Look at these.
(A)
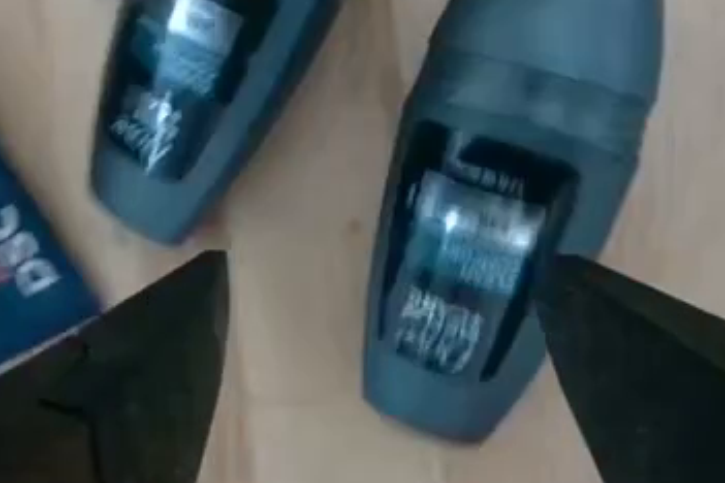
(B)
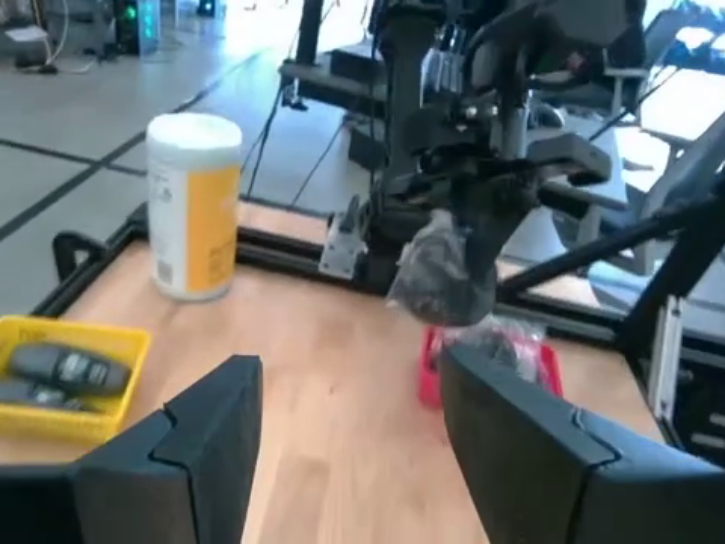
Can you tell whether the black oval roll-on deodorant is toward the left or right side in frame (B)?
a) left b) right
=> a
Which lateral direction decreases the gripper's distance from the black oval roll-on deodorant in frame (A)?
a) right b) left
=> a
